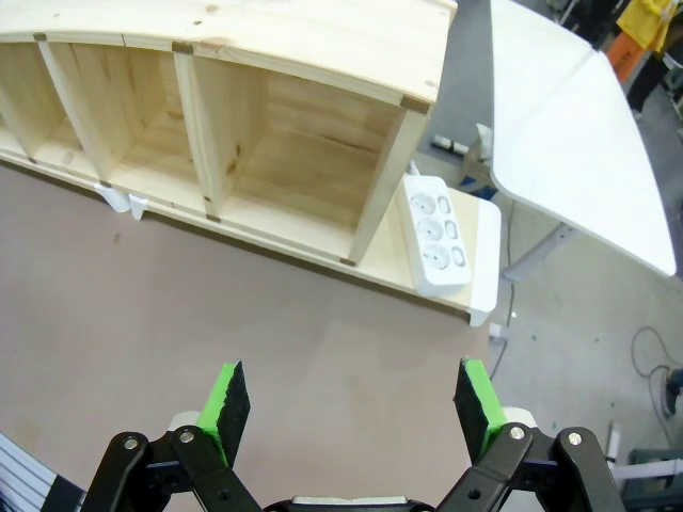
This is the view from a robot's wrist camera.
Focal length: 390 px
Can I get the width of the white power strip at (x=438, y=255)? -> 7.9 cm
